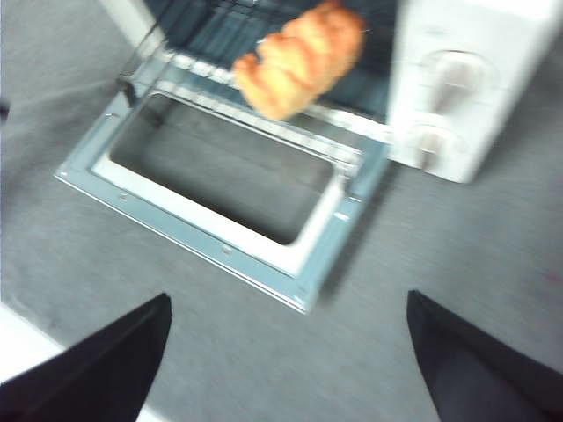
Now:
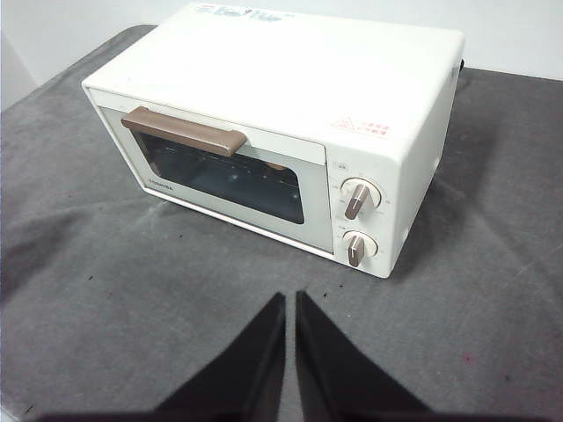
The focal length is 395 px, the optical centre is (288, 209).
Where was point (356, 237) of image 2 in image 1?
[435, 136]
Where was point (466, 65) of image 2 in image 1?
out of view
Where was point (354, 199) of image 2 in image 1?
[444, 83]
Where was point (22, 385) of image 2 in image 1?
[44, 298]
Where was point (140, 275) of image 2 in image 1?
[156, 174]
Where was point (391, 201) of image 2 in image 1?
[506, 87]
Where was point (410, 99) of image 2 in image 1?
out of view
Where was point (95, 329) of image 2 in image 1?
[114, 236]
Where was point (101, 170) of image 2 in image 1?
[93, 39]
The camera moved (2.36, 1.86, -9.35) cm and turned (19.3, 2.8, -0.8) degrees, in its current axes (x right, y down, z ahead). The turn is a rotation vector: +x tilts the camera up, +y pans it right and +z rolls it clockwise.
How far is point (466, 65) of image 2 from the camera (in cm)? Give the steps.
In image 1: out of view, so can't triangulate
Estimated depth: about 71.1 cm
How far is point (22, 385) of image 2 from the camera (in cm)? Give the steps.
In image 1: (44, 298)
Lens distortion: small
Without the rotation = (44, 298) rotated by (-19.3, -2.8, 0.8) degrees = (-26, 458)
Shift in y = 458 - 385 = 73 px
Pixels from centre = 458 - 209 = 249 px
Depth = (focal length * move down - pixels from centre * move ahead) / shift = (395 * 1.86 - 249 * (-9.35)) / 73 = (734.7 - (-2328.15)) / 73 = 3062.85 / 73 = 42.0 cm
